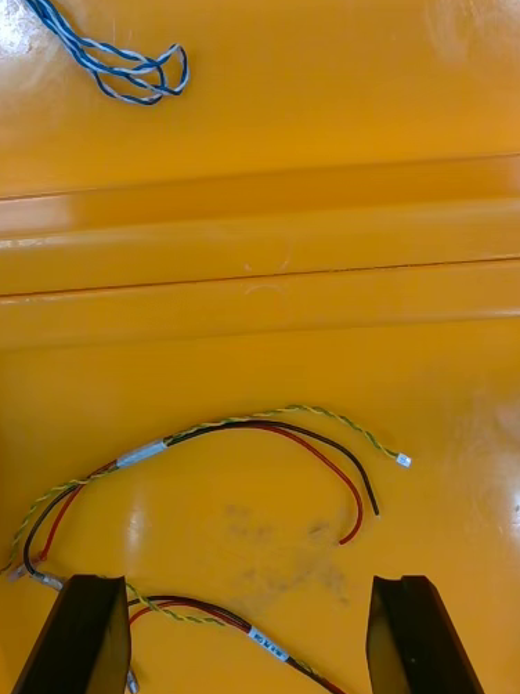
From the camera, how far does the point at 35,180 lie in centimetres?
18.7

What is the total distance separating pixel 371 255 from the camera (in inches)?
5.13

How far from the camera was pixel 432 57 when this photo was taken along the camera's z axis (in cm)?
16.9

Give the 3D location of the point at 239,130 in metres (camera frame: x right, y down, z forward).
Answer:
(-0.007, -0.072, 0.179)

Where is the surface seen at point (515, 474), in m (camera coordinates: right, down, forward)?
(0.104, 0.052, 0.226)

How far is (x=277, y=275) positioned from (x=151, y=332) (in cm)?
3.5

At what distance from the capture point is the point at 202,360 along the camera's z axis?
21.0 centimetres

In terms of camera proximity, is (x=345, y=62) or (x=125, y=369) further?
(x=125, y=369)

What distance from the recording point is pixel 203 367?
0.21 m

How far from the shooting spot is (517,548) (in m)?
0.24

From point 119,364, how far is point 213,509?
0.248 ft

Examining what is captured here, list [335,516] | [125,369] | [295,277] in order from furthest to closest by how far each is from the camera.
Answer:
[335,516], [125,369], [295,277]

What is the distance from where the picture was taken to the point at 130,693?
28.1 cm

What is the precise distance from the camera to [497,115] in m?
0.18

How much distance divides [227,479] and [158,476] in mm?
29

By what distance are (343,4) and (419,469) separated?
0.17 metres

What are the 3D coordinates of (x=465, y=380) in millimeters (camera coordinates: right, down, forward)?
(78, 13, 210)

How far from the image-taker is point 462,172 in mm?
174

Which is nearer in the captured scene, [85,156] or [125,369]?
[85,156]

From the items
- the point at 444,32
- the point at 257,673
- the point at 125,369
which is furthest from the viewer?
the point at 257,673

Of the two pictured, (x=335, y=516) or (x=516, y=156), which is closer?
(x=516, y=156)

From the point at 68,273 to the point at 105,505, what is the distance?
13.6 centimetres
